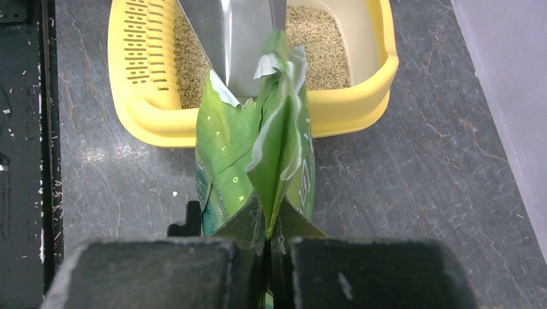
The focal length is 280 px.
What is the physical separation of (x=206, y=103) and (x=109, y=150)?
26.8 cm

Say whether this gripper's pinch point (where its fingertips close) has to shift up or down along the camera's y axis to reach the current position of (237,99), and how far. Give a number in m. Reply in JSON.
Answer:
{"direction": "up", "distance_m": 0.057}

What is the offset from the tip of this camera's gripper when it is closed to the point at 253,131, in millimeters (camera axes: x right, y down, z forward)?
(-10, -34, 38)

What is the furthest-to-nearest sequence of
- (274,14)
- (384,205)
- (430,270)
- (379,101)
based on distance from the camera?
1. (384,205)
2. (379,101)
3. (274,14)
4. (430,270)

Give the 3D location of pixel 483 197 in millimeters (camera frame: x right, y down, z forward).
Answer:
(348, 71, 454)

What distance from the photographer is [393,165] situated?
0.45 meters

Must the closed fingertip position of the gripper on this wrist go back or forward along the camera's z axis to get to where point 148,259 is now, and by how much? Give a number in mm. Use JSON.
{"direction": "back", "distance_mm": 117}

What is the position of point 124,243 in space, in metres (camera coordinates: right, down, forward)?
(-0.018, 0.011, 0.034)

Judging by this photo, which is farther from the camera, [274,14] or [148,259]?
[274,14]

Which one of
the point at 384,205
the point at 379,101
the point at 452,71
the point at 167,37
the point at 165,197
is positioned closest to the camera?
the point at 379,101

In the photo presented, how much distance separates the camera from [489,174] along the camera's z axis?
465 mm

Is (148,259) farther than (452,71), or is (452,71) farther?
(452,71)

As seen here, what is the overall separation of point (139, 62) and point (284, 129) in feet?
1.02

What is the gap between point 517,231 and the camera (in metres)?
0.45

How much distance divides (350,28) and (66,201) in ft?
1.65

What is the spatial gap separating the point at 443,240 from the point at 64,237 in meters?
0.55

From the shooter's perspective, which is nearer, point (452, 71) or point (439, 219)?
point (439, 219)

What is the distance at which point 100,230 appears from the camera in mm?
378

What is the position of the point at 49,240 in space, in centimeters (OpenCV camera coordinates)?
(-30.0, 11.5, 37.0)

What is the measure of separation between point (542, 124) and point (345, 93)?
1.200 feet

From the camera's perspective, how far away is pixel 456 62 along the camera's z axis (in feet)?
1.66

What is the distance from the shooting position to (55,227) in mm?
376

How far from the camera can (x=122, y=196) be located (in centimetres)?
39.1

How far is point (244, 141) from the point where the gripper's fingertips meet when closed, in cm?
5.3

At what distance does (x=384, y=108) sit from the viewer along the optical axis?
368 mm

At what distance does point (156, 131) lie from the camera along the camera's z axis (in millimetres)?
322

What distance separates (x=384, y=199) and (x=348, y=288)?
1.444 feet
